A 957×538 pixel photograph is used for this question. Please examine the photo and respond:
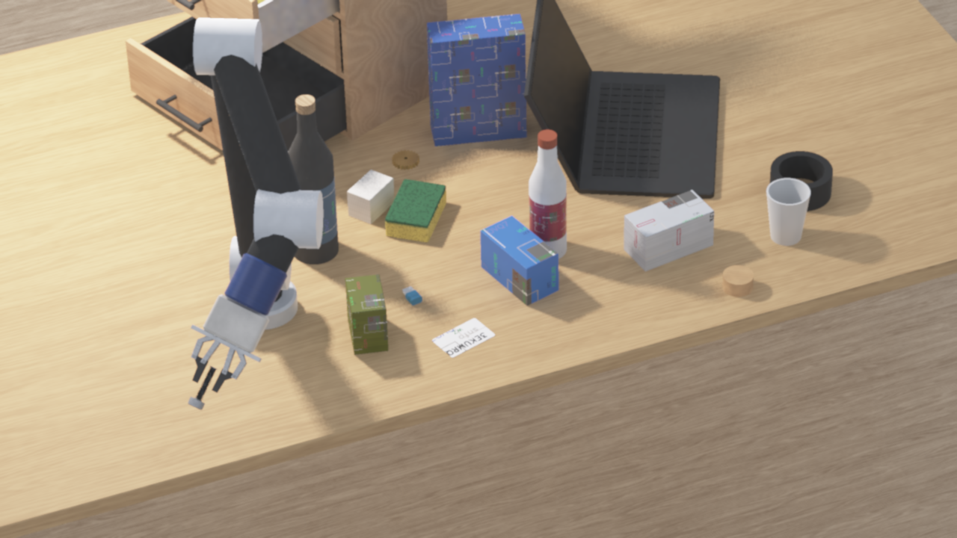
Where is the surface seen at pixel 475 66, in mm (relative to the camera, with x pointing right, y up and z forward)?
(-6, 338, 5007)

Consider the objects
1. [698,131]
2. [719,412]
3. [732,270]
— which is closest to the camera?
[732,270]

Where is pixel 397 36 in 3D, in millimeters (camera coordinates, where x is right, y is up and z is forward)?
(-137, 392, 5078)

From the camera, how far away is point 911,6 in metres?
5.398

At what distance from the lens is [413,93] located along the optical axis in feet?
16.992

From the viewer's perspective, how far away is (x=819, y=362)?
583.2 centimetres

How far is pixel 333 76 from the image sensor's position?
5158mm

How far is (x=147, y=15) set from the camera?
679.6 cm

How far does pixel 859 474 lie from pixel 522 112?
1036mm

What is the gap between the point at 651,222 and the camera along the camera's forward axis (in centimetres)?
481.6

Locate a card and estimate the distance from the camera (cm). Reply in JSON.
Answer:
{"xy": [463, 338], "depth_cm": 471.4}

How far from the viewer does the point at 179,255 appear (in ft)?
16.040

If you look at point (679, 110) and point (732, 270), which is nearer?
point (732, 270)

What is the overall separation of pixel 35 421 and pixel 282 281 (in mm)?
592

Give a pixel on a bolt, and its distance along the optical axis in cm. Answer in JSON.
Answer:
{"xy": [205, 384], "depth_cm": 420.4}

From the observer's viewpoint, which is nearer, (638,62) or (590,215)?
(590,215)

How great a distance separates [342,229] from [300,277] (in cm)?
13.7

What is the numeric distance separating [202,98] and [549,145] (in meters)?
0.664

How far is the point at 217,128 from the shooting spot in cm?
506.0
